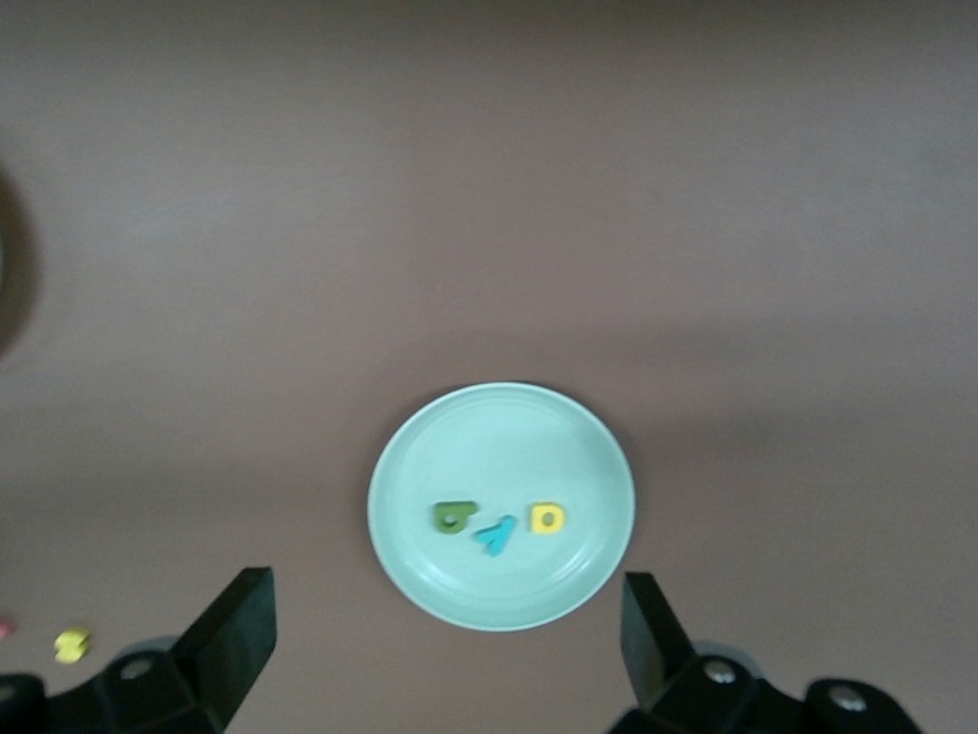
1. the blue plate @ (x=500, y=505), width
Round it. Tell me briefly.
About 20 centimeters, judging by the image.
